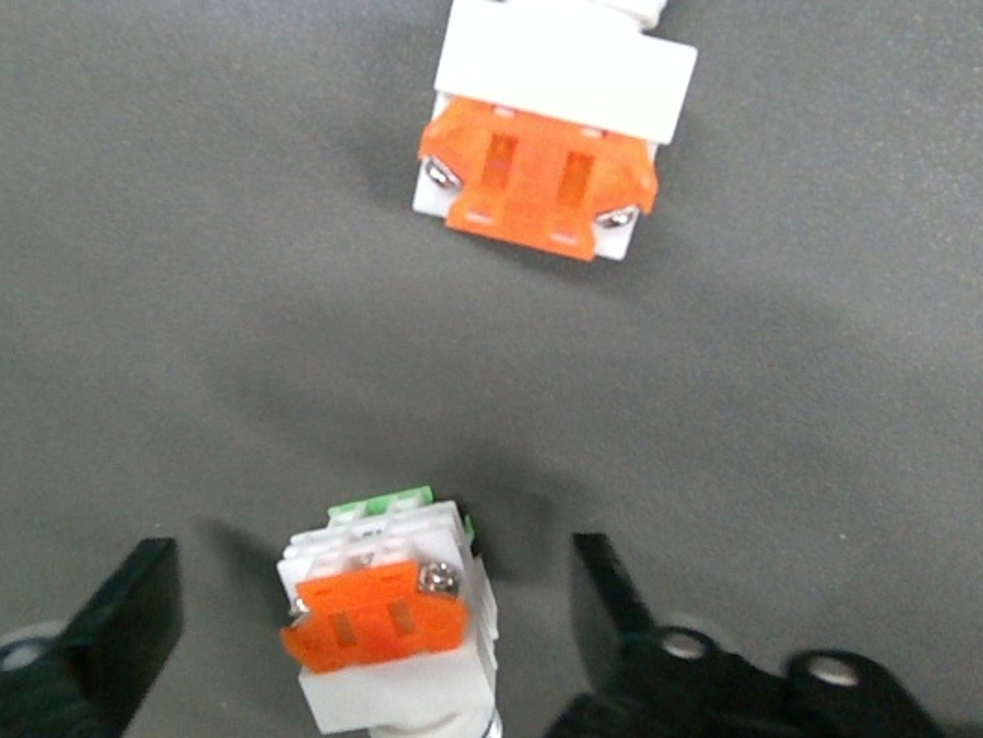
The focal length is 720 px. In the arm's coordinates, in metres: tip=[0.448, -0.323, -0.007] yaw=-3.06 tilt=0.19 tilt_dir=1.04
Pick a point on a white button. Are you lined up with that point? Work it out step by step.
White button: at (384, 627)
Going straight down, the gripper lands at: (377, 587)
Offset right in the picture ~ 0.007 m
Offset up in the picture ~ 0.010 m (measured parallel to the ground, though from here the point appears below the landing spot)
Picture right, in the arm's axes = (cos(yaw), sin(yaw)) = (cos(-3.06), sin(-3.06)) = (-0.997, -0.082)
Picture up, in the arm's axes = (-sin(yaw), cos(yaw)) = (0.082, -0.997)
Move = offset right * picture right + offset up * picture up = 0.007 * (-0.997, -0.082) + 0.010 * (0.082, -0.997) = (-0.006, -0.011) m
Target = tip + move = (0.448, -0.323) + (-0.006, -0.011) = (0.442, -0.334) m
Distance to move = sqrt((-0.006)**2 + (-0.011)**2) = 0.013 m
Lined up (within 0.02 m)? 0.013 < 0.02, so yes
